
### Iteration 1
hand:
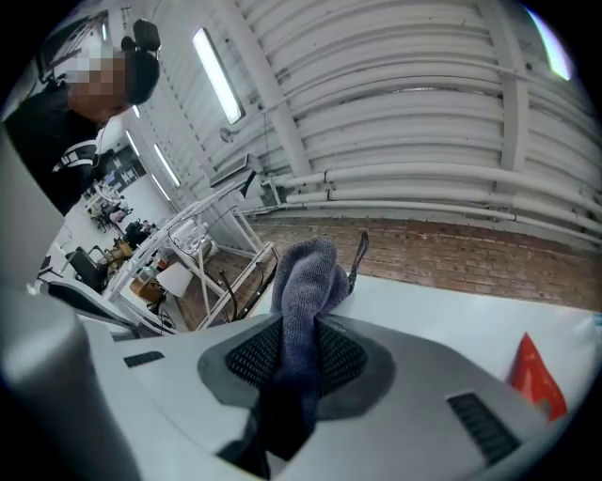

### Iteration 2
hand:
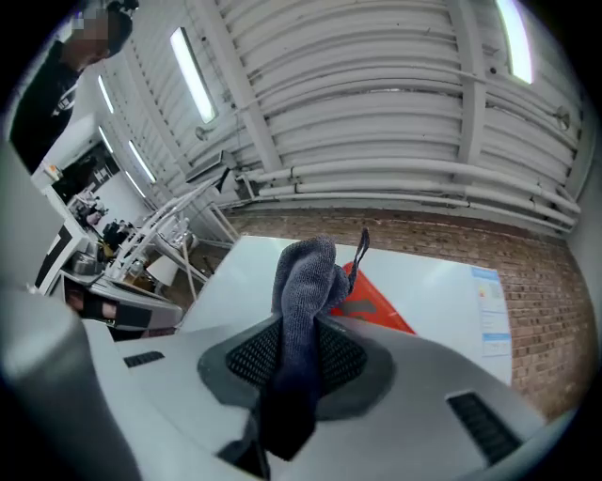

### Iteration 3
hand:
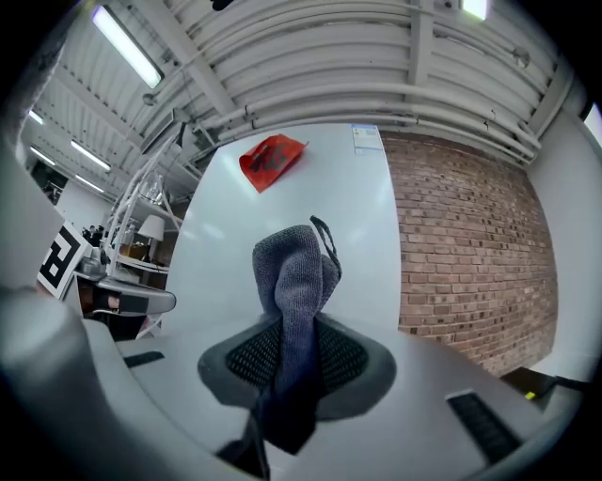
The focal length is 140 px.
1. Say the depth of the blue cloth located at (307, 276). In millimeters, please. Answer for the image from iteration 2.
102 millimeters
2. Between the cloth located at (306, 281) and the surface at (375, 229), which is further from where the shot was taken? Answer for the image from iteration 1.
The surface at (375, 229)
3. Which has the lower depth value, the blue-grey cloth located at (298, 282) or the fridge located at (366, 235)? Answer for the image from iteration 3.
The blue-grey cloth
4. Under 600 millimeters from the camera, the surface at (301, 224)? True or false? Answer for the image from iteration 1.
False
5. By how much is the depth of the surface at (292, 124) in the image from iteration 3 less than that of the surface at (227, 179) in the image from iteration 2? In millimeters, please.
525 millimeters
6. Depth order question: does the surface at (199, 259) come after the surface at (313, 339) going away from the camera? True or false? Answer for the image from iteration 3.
True
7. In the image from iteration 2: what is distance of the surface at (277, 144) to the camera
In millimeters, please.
1399 millimeters
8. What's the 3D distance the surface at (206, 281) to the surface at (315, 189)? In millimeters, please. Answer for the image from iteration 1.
1219 millimeters
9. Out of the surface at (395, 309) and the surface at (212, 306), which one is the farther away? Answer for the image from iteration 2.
The surface at (212, 306)
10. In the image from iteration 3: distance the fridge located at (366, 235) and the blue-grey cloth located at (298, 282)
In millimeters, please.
159 millimeters
